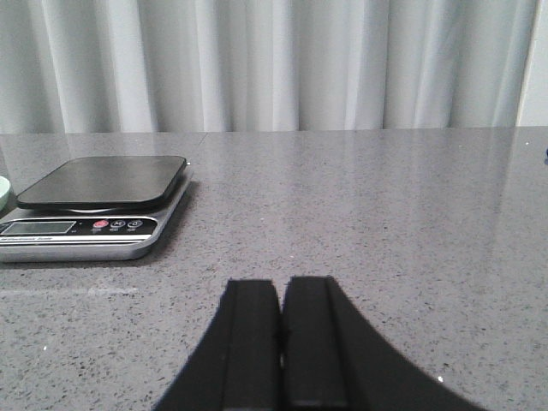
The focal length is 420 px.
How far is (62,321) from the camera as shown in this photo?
0.911ft

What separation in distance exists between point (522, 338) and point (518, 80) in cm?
63.4

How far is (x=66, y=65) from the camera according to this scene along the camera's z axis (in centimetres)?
75.8

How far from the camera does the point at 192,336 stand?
0.261 metres

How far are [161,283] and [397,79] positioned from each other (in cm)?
60.4

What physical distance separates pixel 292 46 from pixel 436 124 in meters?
0.299

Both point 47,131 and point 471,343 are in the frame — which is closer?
point 471,343

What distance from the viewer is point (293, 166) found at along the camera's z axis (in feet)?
1.908

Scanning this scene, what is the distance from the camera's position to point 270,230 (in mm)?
395

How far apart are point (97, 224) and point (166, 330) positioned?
14.0cm

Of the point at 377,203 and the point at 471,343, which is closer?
the point at 471,343

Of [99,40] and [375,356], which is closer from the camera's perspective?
[375,356]

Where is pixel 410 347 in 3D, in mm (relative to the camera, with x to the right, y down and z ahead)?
(82, 89, 249)

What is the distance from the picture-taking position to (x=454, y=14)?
70.5 centimetres

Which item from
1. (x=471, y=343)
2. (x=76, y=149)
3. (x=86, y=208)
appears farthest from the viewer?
(x=76, y=149)

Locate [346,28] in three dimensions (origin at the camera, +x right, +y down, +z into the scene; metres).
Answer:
(0.127, -0.283, 0.720)

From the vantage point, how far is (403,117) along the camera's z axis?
77.9 centimetres

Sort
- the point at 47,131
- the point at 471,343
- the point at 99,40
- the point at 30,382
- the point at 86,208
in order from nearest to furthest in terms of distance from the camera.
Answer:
the point at 30,382 < the point at 471,343 < the point at 86,208 < the point at 99,40 < the point at 47,131

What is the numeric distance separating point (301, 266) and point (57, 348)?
0.176 meters

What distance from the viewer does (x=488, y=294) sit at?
0.297 metres

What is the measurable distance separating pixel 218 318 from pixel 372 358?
3.4 centimetres

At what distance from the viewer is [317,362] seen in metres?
0.079

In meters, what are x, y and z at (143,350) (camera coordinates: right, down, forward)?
(-0.075, 0.091, 0.251)
